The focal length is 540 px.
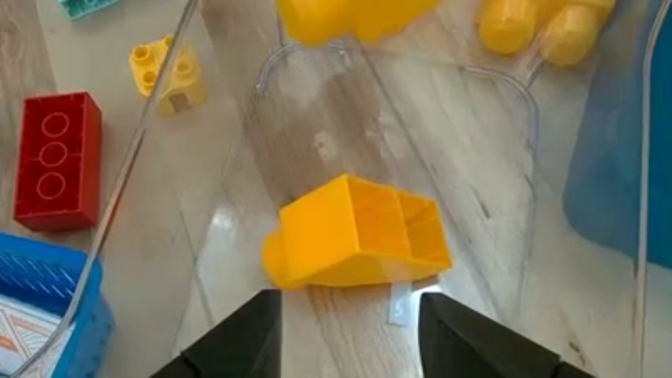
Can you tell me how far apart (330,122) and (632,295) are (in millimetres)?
164

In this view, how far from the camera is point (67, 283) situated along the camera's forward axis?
0.210m

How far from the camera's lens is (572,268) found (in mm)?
256

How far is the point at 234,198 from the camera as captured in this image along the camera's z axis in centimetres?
26.6

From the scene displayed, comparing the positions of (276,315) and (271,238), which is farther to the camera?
(271,238)

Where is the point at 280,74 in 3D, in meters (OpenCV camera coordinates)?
(-0.031, -0.061, 0.297)

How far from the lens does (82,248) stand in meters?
0.252

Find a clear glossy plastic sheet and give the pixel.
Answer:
(435,168)

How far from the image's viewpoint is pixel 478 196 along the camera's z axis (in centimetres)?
27.0

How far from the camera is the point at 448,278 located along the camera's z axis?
252 mm

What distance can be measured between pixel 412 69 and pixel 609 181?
0.113 m

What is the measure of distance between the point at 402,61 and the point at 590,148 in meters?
0.105

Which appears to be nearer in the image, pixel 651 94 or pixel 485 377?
pixel 485 377

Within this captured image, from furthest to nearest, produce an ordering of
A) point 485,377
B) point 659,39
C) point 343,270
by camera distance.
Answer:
point 659,39
point 343,270
point 485,377

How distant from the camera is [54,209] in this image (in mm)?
243

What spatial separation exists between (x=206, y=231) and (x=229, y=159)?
0.040 m

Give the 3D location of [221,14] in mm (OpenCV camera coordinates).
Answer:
(-66, -100, 313)

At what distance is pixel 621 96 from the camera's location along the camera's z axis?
10.04 inches
